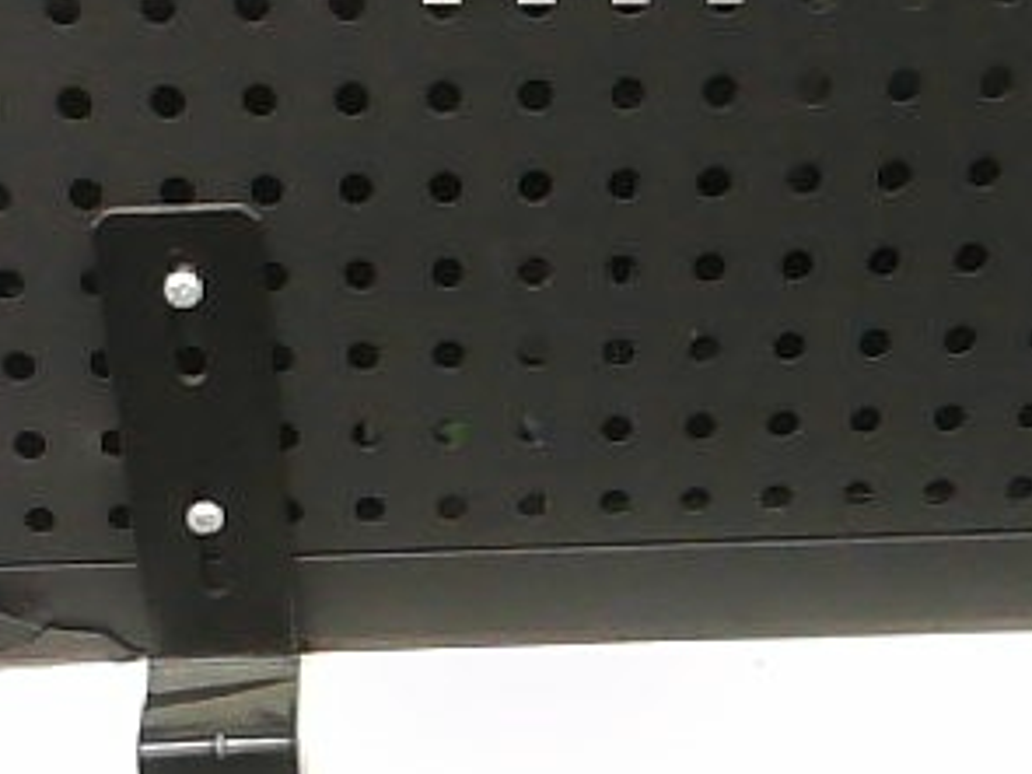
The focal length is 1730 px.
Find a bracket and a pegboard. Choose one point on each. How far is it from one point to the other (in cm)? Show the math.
Bracket: at (176, 267), depth ≈ 31.5 cm
Pegboard: at (753, 152), depth ≈ 31.5 cm
Offset across the image ≈ 10.7 cm
Depth offset = 31.5 - 31.5 = 0.0 cm
Straight-line distance = √(offset across the image² + depth offset²) = √(10.7² + 0.0²) = 10.7 cm
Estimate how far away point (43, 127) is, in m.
0.306
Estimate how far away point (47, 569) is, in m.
0.347
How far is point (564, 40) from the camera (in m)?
0.306
